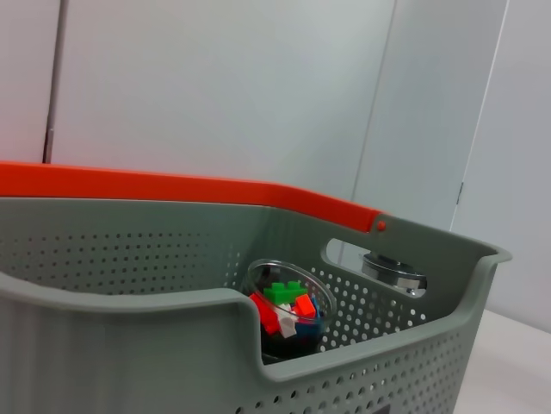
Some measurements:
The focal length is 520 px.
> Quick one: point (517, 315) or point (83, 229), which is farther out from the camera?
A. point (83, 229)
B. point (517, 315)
B
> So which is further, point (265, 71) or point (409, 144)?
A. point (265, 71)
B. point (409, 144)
B
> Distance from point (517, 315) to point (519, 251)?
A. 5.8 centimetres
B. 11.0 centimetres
B
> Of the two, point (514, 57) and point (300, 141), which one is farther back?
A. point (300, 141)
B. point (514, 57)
B
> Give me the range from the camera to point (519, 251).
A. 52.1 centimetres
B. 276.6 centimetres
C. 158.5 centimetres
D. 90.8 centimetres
D
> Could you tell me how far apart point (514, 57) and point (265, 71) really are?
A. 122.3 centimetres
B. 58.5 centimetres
B
